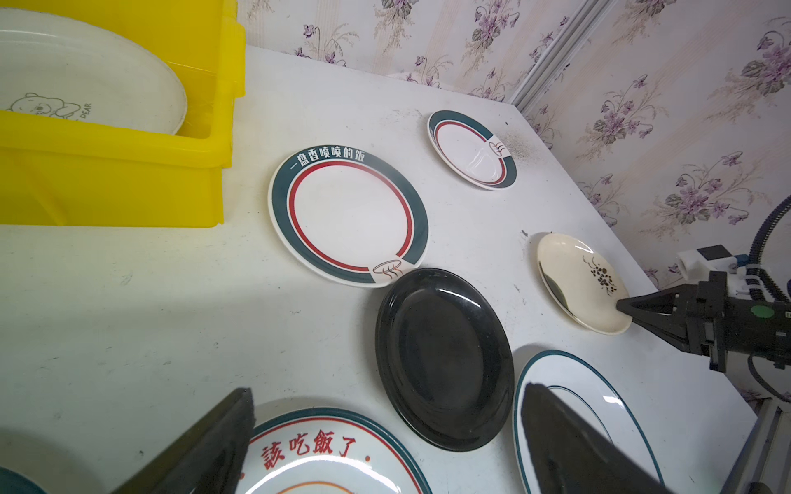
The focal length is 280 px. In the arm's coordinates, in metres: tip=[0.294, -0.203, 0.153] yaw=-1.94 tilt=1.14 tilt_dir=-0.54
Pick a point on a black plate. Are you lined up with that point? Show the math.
Black plate: at (443, 350)
Where the gripper would land if lowered vertically: (320, 437)
Gap right in the picture ≈ 0.112 m
Gap up in the picture ≈ 0.070 m
Picture right, in the arm's axes = (cos(yaw), sin(yaw)) = (cos(-1.94), sin(-1.94)) = (-0.361, -0.933)
Picture up, in the arm's axes = (-sin(yaw), cos(yaw)) = (0.933, -0.361)
Move = gap right × picture right + gap up × picture up = 0.112 × (-0.361, -0.933) + 0.070 × (0.933, -0.361) = (0.025, -0.130) m
Target = tip + move = (0.294, -0.203) + (0.025, -0.130) = (0.319, -0.333) m
Distance to move = √(0.025² + (-0.130)²) = 0.132 m
Lined up (within 0.02 m)? 0.132 ≥ 0.02, so no
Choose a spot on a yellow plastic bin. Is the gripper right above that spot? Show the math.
Yellow plastic bin: at (80, 173)
Where the gripper would land if lowered vertically: (320, 437)
Gap right in the picture ≈ -0.175 m
Gap up in the picture ≈ 0.120 m
Picture right, in the arm's axes = (cos(yaw), sin(yaw)) = (cos(-1.94), sin(-1.94)) = (-0.361, -0.933)
Picture up, in the arm's axes = (-sin(yaw), cos(yaw)) = (0.933, -0.361)
Move = gap right × picture right + gap up × picture up = -0.175 × (-0.361, -0.933) + 0.120 × (0.933, -0.361) = (0.175, 0.120) m
Target = tip + move = (0.294, -0.203) + (0.175, 0.120) = (0.469, -0.083) m
Distance to move = √(0.175² + 0.120²) = 0.212 m
Lined up (within 0.02 m)? 0.212 ≥ 0.02, so no
